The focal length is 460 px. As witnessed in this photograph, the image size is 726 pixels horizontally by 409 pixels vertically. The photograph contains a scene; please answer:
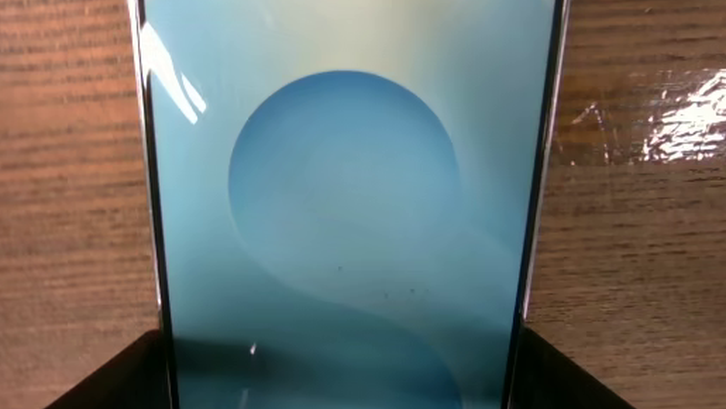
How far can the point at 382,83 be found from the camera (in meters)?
0.07

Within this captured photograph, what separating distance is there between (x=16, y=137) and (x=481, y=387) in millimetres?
102

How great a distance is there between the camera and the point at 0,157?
3.28 inches

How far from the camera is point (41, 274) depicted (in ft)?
0.30

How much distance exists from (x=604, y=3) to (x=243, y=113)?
6.8 cm

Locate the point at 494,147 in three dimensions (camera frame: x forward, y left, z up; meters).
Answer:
(0.080, -0.022, 0.010)

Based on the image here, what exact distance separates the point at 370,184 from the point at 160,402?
0.06 metres

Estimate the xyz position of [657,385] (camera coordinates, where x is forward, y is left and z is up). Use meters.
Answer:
(0.110, -0.068, -0.042)

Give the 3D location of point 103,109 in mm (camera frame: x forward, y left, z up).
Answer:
(83, 49, 18)

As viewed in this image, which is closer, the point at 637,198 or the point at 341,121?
the point at 341,121

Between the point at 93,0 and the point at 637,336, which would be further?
the point at 637,336

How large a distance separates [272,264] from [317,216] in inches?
0.47

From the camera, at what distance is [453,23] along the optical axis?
7.4cm

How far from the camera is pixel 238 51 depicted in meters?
0.07

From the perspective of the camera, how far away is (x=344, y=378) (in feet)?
0.29

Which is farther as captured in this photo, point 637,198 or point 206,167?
point 637,198

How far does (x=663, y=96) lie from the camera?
0.296 ft

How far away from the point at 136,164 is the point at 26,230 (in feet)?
0.09

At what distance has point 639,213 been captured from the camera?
9.7 cm

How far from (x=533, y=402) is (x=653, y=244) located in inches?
1.81

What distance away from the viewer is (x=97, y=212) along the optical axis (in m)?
0.09
